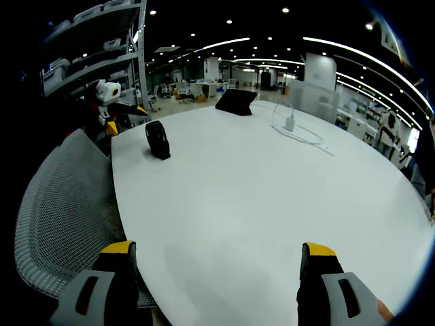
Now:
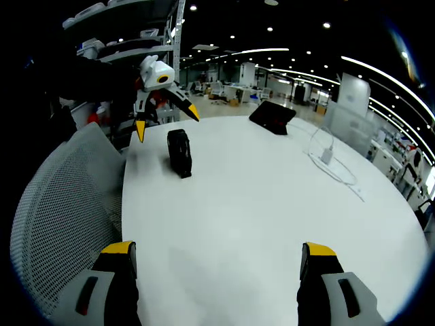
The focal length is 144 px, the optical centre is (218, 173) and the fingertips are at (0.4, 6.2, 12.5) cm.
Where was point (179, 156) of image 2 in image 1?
[158, 142]
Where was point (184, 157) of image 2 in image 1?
[162, 142]
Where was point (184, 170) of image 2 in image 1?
[163, 153]
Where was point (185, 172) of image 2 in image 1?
[165, 154]
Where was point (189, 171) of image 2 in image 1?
[168, 153]
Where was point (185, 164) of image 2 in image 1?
[163, 147]
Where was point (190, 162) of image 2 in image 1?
[168, 145]
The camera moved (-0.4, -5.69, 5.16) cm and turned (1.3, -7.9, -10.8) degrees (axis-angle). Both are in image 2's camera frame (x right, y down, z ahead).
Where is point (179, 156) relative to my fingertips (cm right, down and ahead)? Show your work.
Same point in image 1: (158, 142)
Lens distortion: too large to triangulate
Depth by eye ~ 29.6 cm
Right of the camera ~ -8.3 cm
Down from the camera ~ -3.5 cm
From the fingertips = (right, down, depth) - fingertips = (-8.3, -3.5, 29.6) - (0.4, 6.2, 12.5) = (-8.7, -9.7, 17.1) cm
Is that point where the fingertips would close? no
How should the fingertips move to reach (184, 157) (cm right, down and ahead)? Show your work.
Same point in image 1: (162, 142)
Lens distortion: too large to triangulate
Depth by eye ~ 29.8 cm
Right of the camera ~ -7.2 cm
Down from the camera ~ -3.2 cm
From the fingertips = (right, down, depth) - fingertips = (-7.2, -3.2, 29.8) - (0.4, 6.2, 12.5) = (-7.6, -9.4, 17.3) cm
Is that point where the fingertips would close? no
